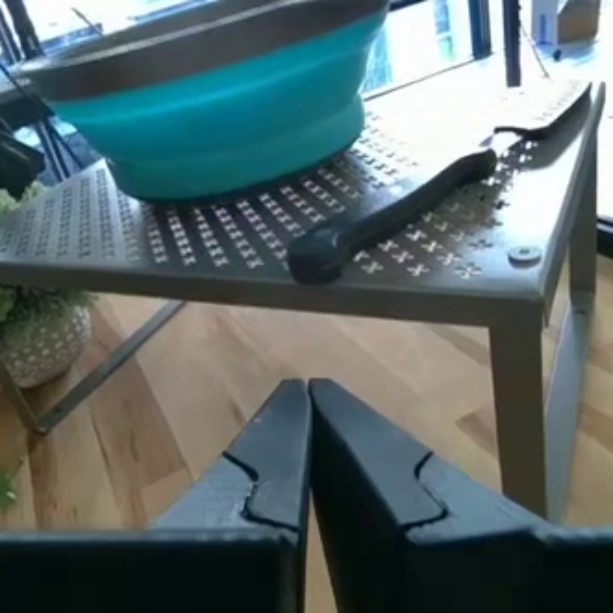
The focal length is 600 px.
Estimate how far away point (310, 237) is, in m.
0.207
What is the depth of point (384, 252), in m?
0.210
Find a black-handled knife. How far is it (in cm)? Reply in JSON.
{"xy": [326, 247], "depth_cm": 20.0}
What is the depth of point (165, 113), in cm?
24.4
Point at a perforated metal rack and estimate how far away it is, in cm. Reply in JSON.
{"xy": [465, 269], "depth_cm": 18.7}
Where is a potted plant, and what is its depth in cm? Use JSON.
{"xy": [37, 317], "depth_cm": 40.0}
